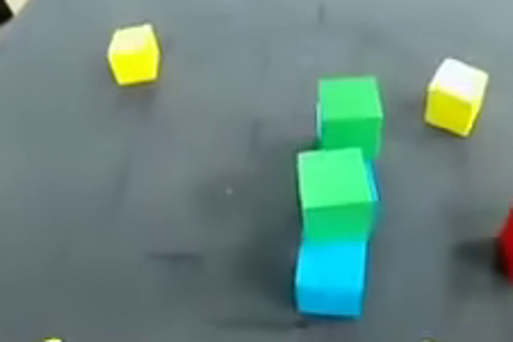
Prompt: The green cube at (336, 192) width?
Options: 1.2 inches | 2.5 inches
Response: 1.2 inches

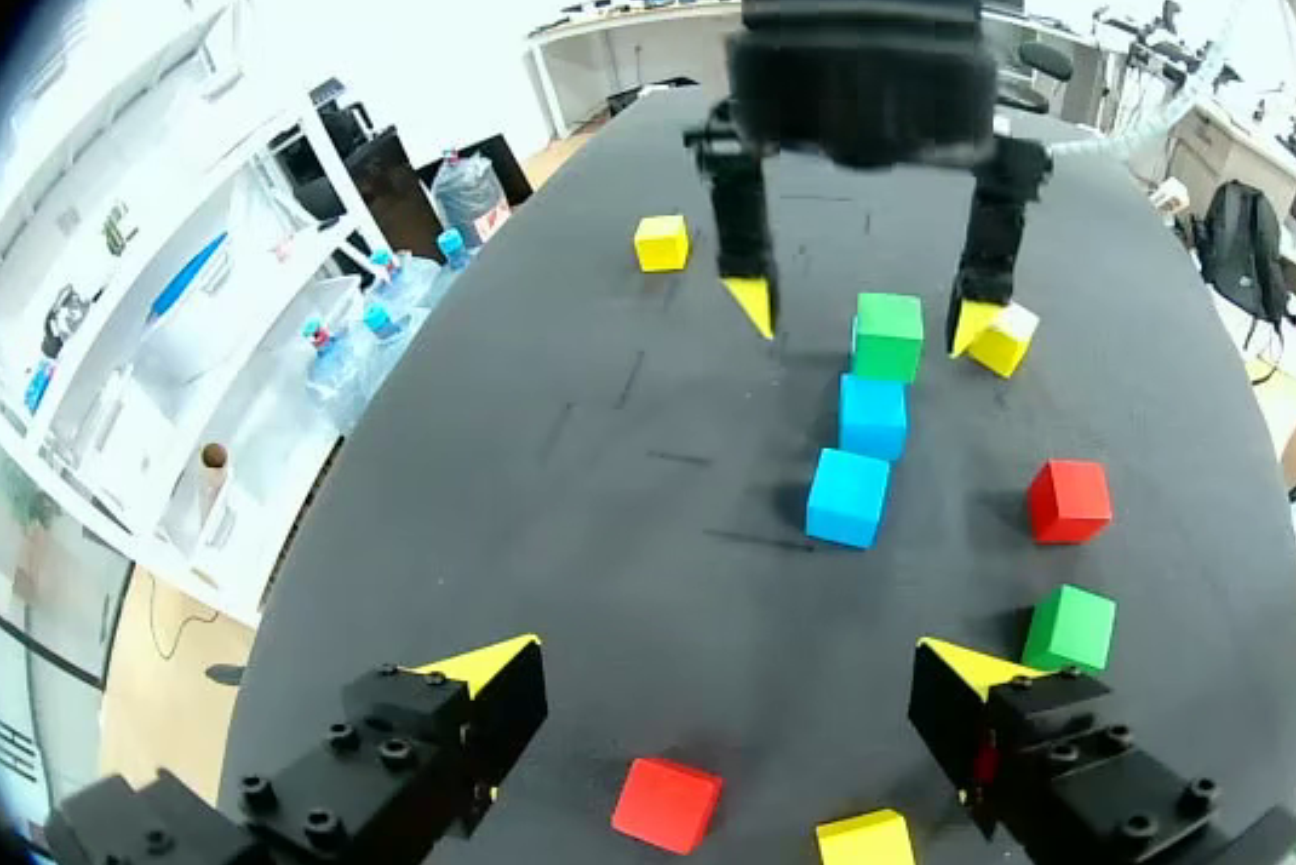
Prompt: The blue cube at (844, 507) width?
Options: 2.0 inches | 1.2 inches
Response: 1.2 inches

